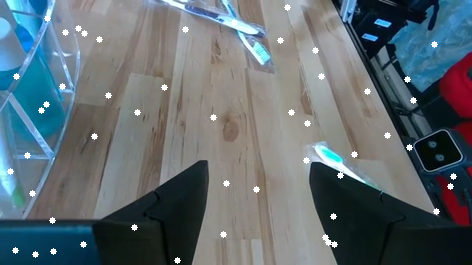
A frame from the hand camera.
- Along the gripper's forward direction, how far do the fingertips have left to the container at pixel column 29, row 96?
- Around 61 mm
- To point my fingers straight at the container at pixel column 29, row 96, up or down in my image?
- Up
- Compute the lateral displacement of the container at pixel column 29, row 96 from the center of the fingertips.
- Left 150 mm
